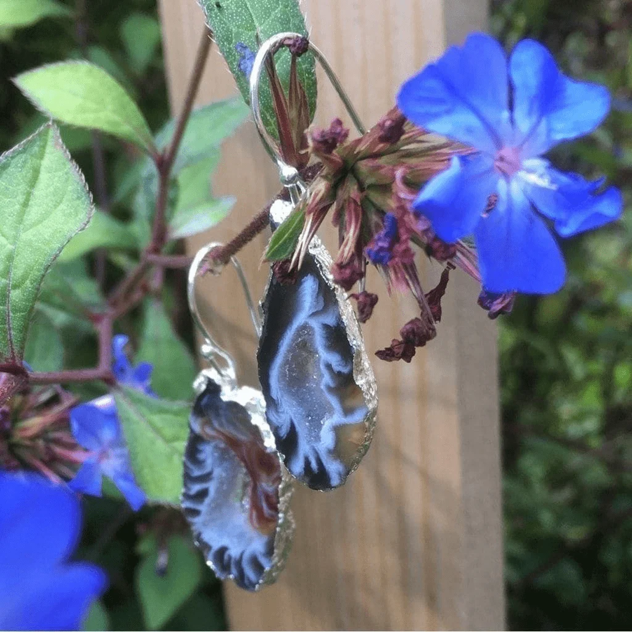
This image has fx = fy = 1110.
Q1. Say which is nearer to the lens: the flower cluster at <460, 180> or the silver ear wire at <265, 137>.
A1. The flower cluster.

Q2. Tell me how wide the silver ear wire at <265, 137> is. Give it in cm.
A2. 1.2cm.

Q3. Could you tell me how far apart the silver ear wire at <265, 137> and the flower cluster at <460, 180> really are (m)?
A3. 0.032m.

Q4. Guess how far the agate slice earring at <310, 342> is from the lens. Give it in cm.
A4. 13.1cm.

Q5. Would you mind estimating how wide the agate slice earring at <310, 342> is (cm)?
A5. 1.2cm.

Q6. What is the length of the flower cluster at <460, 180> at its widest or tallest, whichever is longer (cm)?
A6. 3.9cm.

